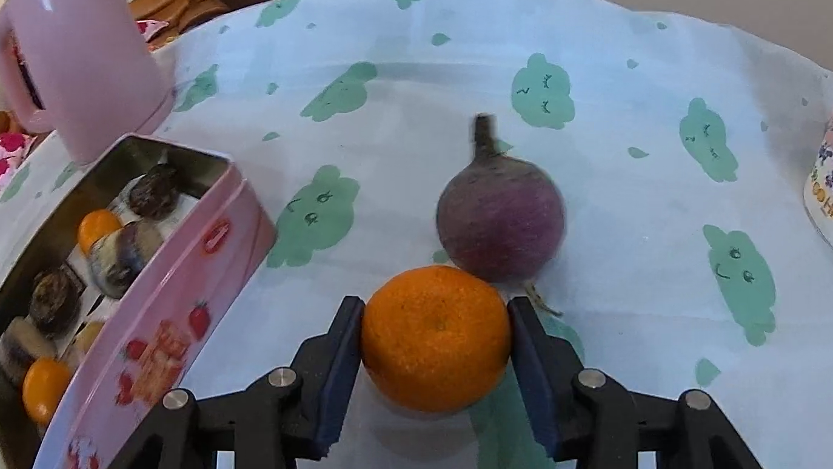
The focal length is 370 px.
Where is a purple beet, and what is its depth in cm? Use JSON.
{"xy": [501, 215], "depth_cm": 12.3}
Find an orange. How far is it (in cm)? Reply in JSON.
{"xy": [437, 338], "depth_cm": 9.6}
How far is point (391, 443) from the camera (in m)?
0.109
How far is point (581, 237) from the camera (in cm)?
16.0
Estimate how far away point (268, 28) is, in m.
0.294
